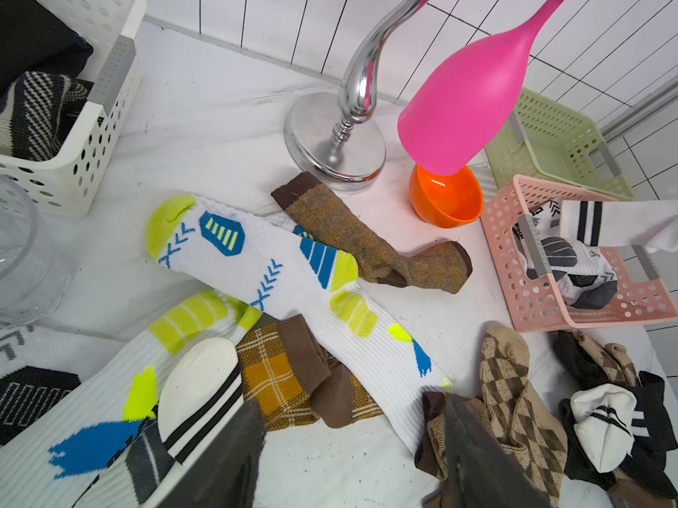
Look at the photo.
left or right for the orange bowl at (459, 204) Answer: Right, no doubt.
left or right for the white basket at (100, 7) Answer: Left, no doubt.
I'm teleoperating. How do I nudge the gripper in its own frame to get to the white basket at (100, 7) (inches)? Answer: Shift 9.6 in to the left, 5.8 in up and 12.1 in forward.
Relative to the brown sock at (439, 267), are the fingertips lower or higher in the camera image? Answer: The fingertips are lower in the camera image.
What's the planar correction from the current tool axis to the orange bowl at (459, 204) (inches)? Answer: Aligning the claw with the orange bowl at (459, 204) in the tool frame takes 6.7 in to the right and 2.6 in down.
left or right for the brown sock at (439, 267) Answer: Right, no doubt.
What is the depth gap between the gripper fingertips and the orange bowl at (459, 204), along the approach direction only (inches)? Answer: Close to 13.9 in.
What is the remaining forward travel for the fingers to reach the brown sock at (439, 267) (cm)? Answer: Close to 26.0 cm.
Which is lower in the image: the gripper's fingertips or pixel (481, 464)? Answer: In the image, pixel (481, 464) appears lower than the gripper's fingertips.
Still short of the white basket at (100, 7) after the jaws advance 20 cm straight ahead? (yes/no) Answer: yes
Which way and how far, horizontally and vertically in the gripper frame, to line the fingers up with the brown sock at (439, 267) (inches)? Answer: In the tool frame, pointing the fingers straight at the brown sock at (439, 267) calls for a shift of 4.8 in to the right and 4.3 in down.
